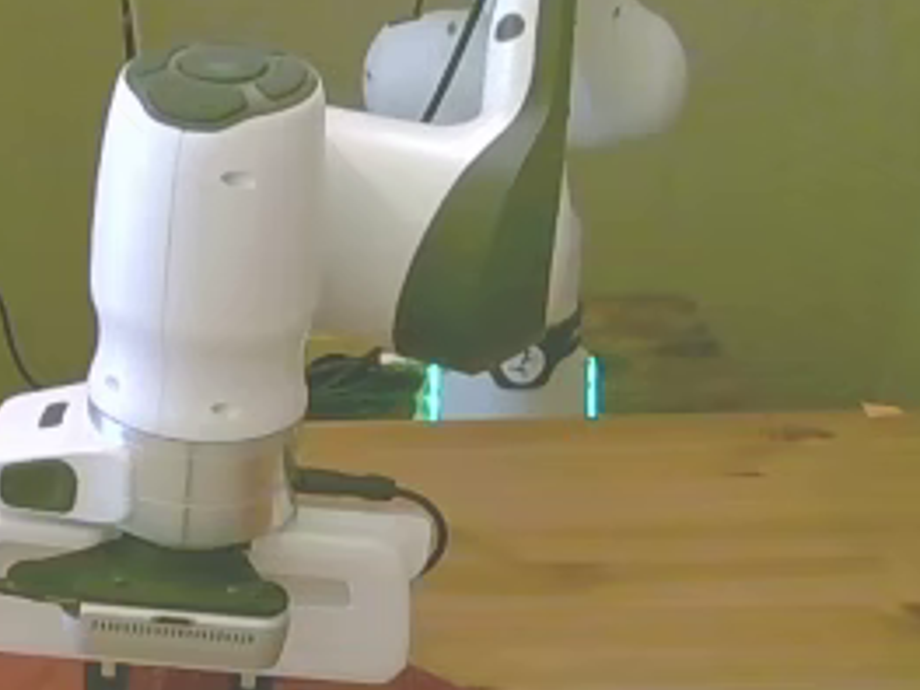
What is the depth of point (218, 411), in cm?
51.4
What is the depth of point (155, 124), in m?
0.470
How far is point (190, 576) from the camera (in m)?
0.580
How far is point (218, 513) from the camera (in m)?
0.534
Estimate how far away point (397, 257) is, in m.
0.546
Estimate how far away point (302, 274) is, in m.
0.503
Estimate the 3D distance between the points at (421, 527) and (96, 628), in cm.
14.7
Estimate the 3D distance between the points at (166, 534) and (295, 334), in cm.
9.3
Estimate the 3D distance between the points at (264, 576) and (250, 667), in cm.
5.1
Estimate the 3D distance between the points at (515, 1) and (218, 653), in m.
0.308
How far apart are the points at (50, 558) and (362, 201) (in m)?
0.196
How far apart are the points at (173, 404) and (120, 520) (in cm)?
5.6
